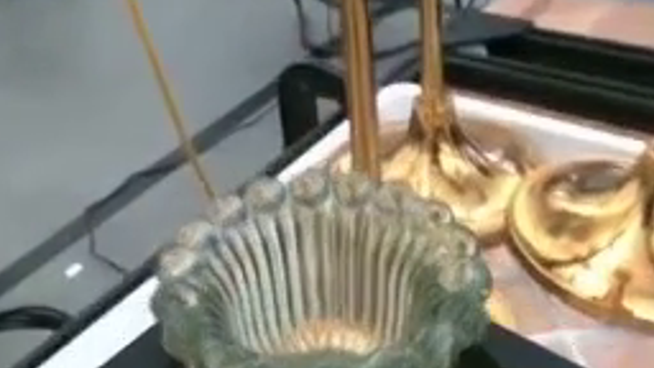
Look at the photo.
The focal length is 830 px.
What depth does the camera see the spot at [632, 295] at in m?
Answer:
approximately 0.205 metres
Which has the lower depth value, the spot at [52, 187] or the spot at [555, 233]?
Answer:
the spot at [555, 233]
camera to the spot at [507, 106] distance pls
In m, please.
Answer:
approximately 0.567 metres
Give me the direct distance from the spot at [287, 95] to the spot at [52, 187]. In m, please.
Answer:
approximately 1.613 metres
Any idea how far the spot at [555, 233] is from the spot at [136, 44] in m?
Answer:
approximately 2.597 metres
Quick check: how far is the spot at [632, 295] from the spot at [361, 284] in m?
Answer:
approximately 0.115 metres
